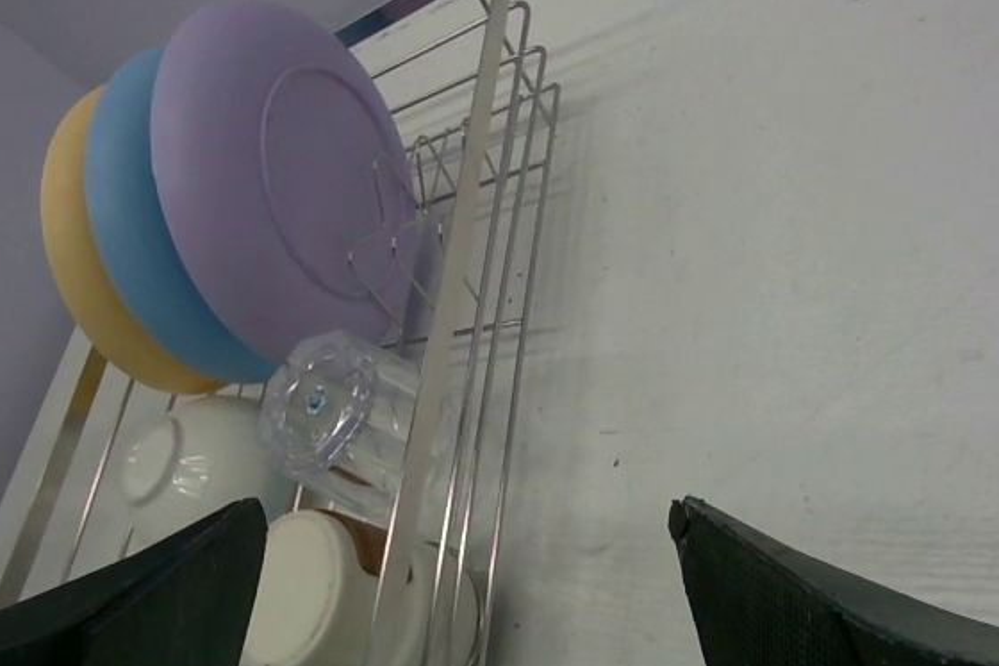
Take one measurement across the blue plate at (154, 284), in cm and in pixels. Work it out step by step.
Actual size ≈ 15.2 cm
Edge pixels: (107, 86), (211, 375)
Size in pixels = √((211 - 107)² + (375 - 86)²) = 307 px
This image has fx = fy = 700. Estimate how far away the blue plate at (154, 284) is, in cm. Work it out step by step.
Depth = focal length × actual size / size in pixels = 700 × 15.2 / 307 = 34.7 cm
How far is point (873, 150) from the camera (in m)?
0.323
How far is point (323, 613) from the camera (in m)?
0.251
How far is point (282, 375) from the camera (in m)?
0.318
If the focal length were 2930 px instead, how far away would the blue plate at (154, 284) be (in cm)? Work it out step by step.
Depth = focal length × actual size / size in pixels = 2930 × 15.2 / 307 = 145.1 cm
